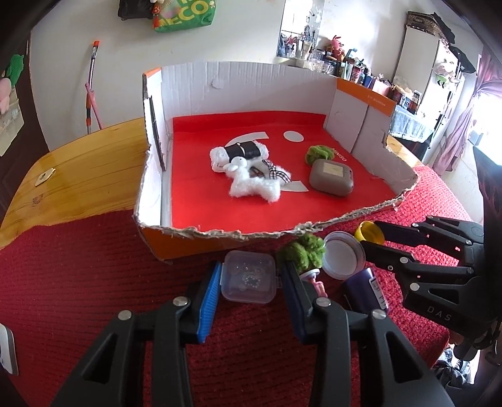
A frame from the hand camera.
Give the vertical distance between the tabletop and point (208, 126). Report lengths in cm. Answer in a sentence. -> Its height is 1.6 cm.
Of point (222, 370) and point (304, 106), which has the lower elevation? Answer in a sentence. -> Point (222, 370) is lower.
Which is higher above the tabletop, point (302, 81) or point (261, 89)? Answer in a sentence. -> Point (302, 81) is higher.
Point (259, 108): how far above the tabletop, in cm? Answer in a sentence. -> Its height is 3.9 cm.
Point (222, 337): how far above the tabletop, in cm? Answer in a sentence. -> Its height is 0.0 cm.
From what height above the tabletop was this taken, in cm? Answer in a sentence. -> The camera is at 13.0 cm.
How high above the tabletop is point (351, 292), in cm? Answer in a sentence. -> Its height is 1.8 cm.
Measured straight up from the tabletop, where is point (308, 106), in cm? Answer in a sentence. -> It's 5.0 cm up.
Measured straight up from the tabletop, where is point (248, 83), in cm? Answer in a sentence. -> Its height is 8.0 cm.
